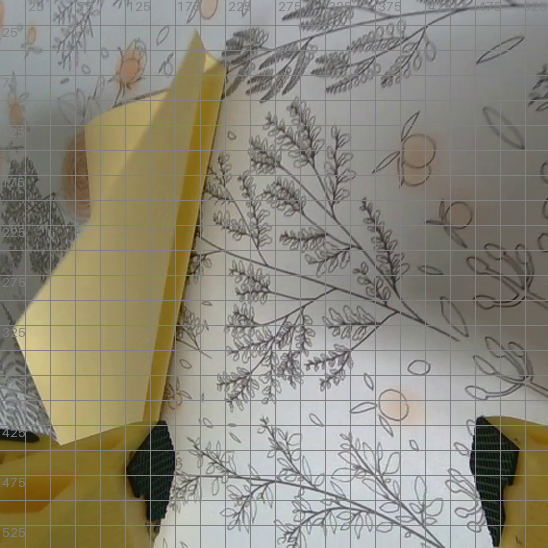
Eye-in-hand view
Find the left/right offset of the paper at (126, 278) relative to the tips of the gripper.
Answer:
About 0.068 meters left.
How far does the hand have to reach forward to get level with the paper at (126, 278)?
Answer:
0.075 meters more.
